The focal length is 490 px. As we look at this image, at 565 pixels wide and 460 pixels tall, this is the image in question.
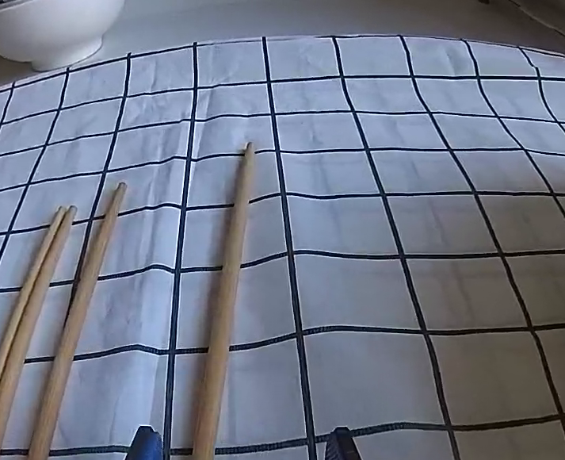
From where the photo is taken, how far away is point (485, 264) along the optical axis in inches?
7.68

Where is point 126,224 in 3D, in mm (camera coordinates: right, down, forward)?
(-71, -4, 216)

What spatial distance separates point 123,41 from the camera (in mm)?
404

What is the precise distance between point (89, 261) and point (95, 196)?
5.2cm

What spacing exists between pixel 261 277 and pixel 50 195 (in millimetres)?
130

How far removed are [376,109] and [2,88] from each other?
0.888 feet

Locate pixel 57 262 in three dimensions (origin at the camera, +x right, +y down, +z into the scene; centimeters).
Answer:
(-10.0, 1.2, 20.2)

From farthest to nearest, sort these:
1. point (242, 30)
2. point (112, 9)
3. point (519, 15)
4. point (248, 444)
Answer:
point (519, 15) > point (242, 30) > point (112, 9) > point (248, 444)

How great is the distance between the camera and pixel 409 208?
0.720ft

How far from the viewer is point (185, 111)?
286 mm

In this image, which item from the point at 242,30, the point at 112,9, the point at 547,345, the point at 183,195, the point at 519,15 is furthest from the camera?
the point at 519,15

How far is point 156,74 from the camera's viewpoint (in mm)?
313

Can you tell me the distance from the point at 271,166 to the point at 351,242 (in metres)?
0.064

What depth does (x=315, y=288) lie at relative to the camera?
18.5 centimetres

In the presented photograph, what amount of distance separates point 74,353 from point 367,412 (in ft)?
0.358

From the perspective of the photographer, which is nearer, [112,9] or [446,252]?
[446,252]

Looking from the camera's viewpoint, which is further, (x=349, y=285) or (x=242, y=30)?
(x=242, y=30)

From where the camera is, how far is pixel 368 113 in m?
0.281

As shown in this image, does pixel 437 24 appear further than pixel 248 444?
Yes

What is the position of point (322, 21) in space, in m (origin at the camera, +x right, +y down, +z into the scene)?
(0.038, -0.188, 0.407)

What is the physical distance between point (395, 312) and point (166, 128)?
0.565 ft

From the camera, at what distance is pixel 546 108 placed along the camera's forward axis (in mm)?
294

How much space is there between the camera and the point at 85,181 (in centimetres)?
24.6
